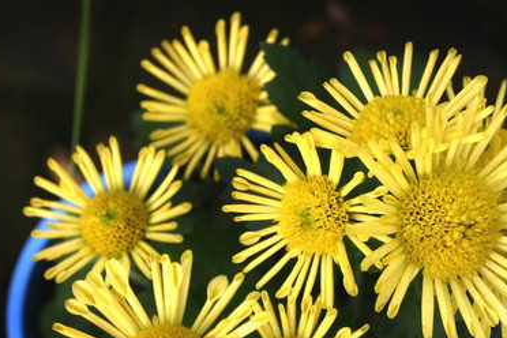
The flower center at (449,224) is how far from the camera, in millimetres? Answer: 264 millimetres
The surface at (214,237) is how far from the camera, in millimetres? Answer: 323 millimetres
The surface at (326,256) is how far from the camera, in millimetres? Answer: 278 millimetres
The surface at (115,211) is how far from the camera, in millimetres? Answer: 306 millimetres
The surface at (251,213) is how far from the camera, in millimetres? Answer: 284 millimetres
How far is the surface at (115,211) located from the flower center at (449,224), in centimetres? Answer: 10.3 centimetres
